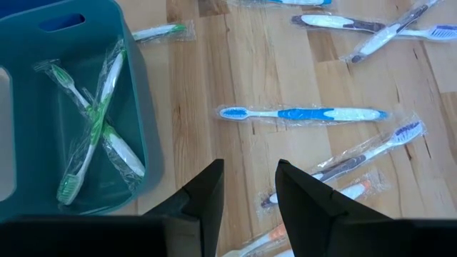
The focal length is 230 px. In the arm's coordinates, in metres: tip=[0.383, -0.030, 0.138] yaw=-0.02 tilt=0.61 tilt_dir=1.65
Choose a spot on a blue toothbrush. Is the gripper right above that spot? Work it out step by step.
Blue toothbrush: at (303, 113)
Where the gripper would land: (247, 179)
Error right in the picture ≈ 0.065 m
Error up in the picture ≈ 0.072 m
Picture right, in the arm's axes = (cos(yaw), sin(yaw)) = (cos(-0.02), sin(-0.02)) = (1.000, -0.020)
Picture up, in the arm's axes = (-sin(yaw), cos(yaw)) = (0.020, 1.000)
Move = error right × picture right + error up × picture up = 0.065 × (1.000, -0.020) + 0.072 × (0.020, 1.000) = (0.066, 0.071) m
Target = tip + move = (0.383, -0.030) + (0.066, 0.071) = (0.449, 0.041) m
Length of the move = √(0.066² + 0.071²) = 0.097 m
Lined up (within 0.02 m)? 0.097 ≥ 0.02, so no
